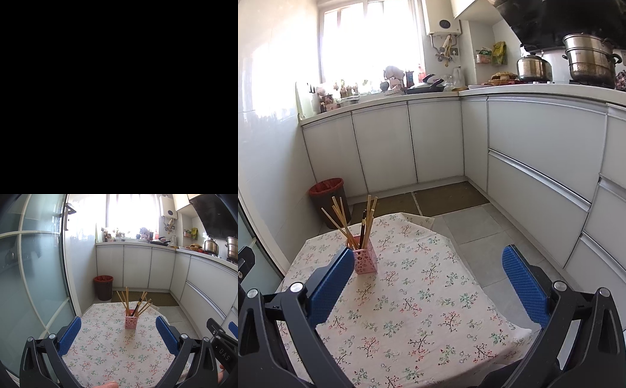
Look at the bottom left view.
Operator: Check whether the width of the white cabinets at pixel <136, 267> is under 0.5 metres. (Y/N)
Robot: Y
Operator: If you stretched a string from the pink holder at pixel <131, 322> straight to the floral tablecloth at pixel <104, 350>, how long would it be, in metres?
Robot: approx 0.218 metres
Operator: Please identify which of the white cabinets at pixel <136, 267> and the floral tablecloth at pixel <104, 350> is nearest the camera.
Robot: The floral tablecloth is nearer.
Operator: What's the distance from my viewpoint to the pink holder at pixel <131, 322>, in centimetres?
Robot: Somewhere near 49.7 centimetres.
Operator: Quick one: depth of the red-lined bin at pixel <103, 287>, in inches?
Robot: Approximately 45.7 inches.
